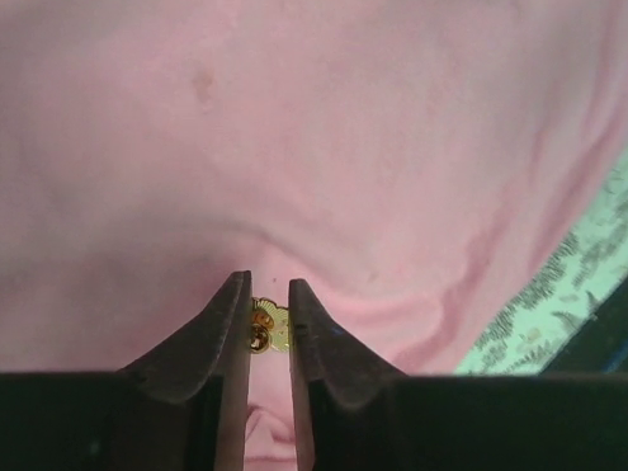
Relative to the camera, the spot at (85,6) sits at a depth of twelve centimetres.
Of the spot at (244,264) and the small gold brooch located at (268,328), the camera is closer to the small gold brooch located at (268,328).
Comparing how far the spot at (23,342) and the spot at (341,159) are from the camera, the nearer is the spot at (23,342).
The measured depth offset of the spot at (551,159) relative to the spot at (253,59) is nine centimetres.
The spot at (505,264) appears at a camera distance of twenty-four centimetres.
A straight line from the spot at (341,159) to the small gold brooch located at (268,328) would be seven centimetres long.
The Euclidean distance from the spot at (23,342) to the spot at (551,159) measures twenty-two centimetres.
